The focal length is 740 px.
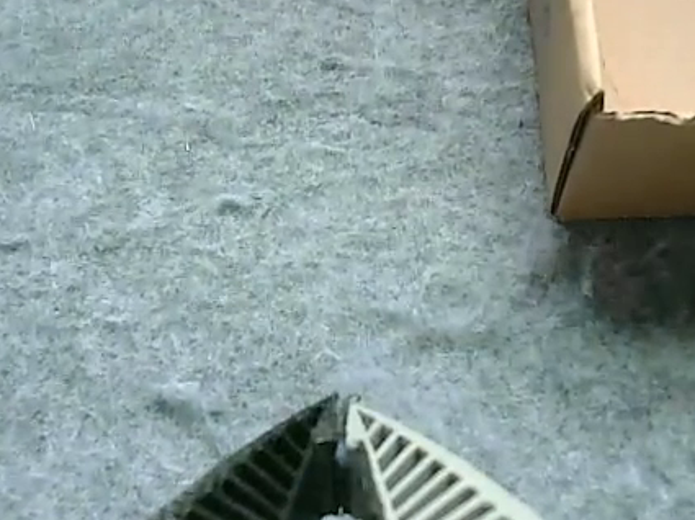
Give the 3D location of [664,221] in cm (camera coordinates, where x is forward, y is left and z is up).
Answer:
(17.5, -7.6, 0.9)

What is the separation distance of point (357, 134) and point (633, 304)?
0.269ft

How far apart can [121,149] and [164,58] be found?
30 mm

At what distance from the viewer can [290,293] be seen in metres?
0.183

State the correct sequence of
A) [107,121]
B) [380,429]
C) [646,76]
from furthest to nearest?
1. [107,121]
2. [646,76]
3. [380,429]

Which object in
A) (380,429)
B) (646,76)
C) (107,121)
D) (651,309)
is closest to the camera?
(380,429)

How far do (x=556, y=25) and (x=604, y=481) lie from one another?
97 mm

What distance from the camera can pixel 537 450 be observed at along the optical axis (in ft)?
0.524

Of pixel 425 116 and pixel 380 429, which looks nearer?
pixel 380 429

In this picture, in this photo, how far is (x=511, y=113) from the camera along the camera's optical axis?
7.58 inches

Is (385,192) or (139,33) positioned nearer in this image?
(385,192)

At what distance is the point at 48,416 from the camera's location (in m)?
0.180

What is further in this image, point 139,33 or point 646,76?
point 139,33

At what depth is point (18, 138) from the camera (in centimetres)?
21.2

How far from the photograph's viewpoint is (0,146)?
212 mm

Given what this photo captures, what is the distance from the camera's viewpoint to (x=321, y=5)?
0.214 metres

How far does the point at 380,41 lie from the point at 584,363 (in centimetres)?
10.3

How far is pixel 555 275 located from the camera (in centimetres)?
17.4

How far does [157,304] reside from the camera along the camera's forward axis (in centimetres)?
18.7

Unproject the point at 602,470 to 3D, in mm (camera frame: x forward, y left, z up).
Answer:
(156, -56, -46)

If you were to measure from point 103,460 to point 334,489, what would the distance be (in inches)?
3.03

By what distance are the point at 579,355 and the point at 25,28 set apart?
0.182m

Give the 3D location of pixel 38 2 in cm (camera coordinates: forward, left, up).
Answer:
(22.9, 9.1, 7.6)
